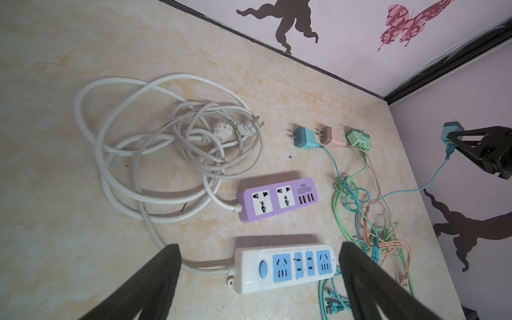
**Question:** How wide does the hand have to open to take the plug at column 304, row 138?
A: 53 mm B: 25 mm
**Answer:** A

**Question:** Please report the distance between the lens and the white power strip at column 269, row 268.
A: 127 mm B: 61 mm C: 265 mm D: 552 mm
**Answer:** C

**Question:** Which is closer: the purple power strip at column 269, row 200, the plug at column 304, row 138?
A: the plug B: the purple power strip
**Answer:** B

